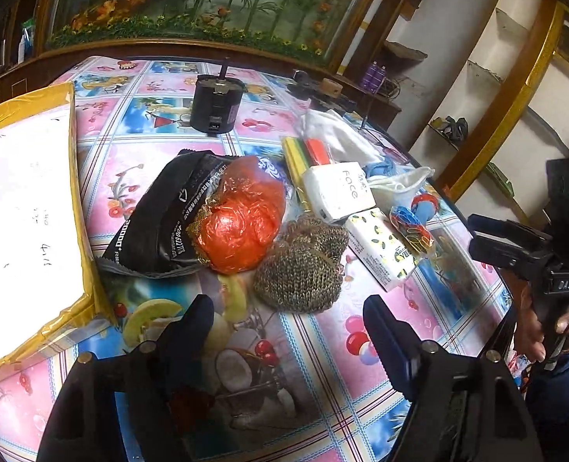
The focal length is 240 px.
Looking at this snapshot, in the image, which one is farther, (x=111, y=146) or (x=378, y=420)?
(x=111, y=146)

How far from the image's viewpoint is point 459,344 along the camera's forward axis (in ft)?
0.59

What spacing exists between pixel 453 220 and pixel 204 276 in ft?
1.36

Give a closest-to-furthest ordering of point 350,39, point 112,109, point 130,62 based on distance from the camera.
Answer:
point 112,109 → point 130,62 → point 350,39

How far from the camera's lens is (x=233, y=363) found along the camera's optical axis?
117 millimetres

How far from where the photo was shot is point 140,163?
19.3cm

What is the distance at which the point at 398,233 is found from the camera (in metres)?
0.21

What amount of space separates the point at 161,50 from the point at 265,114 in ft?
3.45

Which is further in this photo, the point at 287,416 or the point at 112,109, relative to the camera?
the point at 112,109

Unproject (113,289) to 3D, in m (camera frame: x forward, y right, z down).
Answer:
(0.116, -0.105, 0.035)

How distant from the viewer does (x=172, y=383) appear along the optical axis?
61 mm

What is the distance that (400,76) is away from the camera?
142.0 cm

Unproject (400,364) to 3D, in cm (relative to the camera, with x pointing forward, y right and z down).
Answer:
(6.6, 4.0, 4.6)

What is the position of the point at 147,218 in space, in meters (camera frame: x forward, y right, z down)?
(0.122, -0.079, -0.007)

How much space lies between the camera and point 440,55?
1.09m

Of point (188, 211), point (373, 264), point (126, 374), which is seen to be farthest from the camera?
point (373, 264)

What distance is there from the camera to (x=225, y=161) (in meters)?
0.17

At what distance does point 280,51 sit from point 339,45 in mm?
400

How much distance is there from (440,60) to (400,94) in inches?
18.09

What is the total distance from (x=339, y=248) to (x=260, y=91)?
1.428ft

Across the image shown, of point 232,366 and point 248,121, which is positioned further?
point 248,121

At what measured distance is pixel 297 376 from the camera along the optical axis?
123mm

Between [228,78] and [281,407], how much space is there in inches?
13.37
